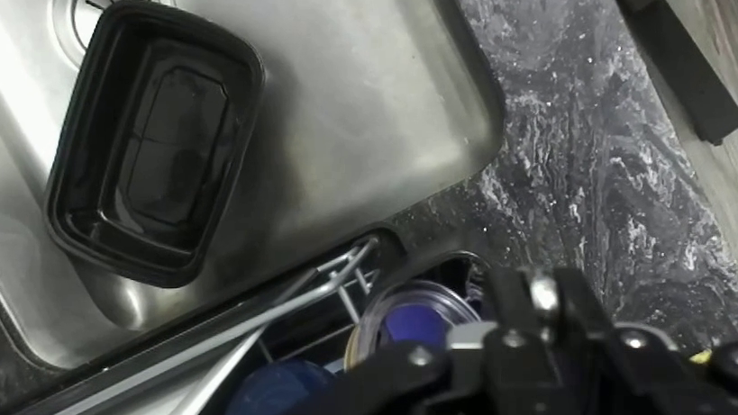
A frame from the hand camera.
[request] How far into the scene is the surface at (x=110, y=141), counting from the camera?
[reply] 62.0 cm.
[request] Find the distance between the surface at (x=660, y=108) and the surface at (x=214, y=196).
[reply] 38.7 cm.
[request] Which lies at a shorter distance from the camera: the surface at (x=214, y=196) or the surface at (x=715, y=162)?
[reply] The surface at (x=214, y=196).
[request] How far back from the lens is the surface at (x=327, y=106)?
[reply] 59.9 cm.
[request] Can you tell how far the surface at (x=660, y=108) is from the camera?
[reply] 40.9 cm.
[request] Tell me how far into the scene the surface at (x=506, y=229) sits, measured from the camera.
[reply] 43.4 cm.
